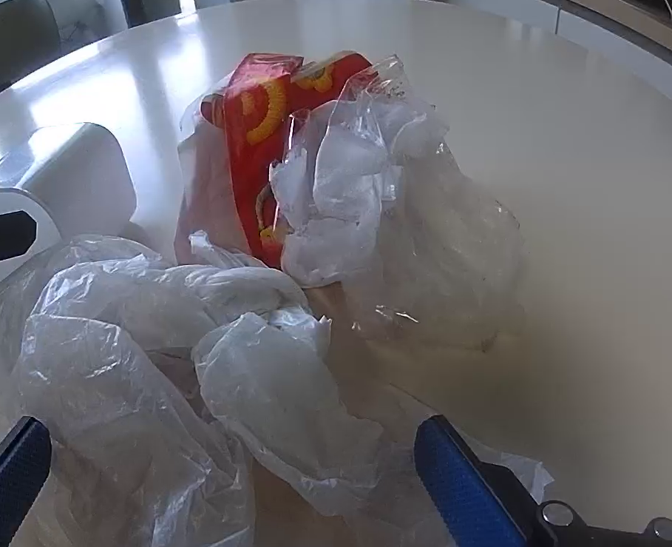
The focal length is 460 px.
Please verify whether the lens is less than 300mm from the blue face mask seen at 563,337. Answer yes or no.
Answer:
I can't answer that: there isn't a blue face mask in the photo.
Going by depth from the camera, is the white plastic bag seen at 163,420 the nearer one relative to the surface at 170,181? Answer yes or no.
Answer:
yes
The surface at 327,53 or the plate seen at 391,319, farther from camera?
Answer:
I can't find the plate in this picture.
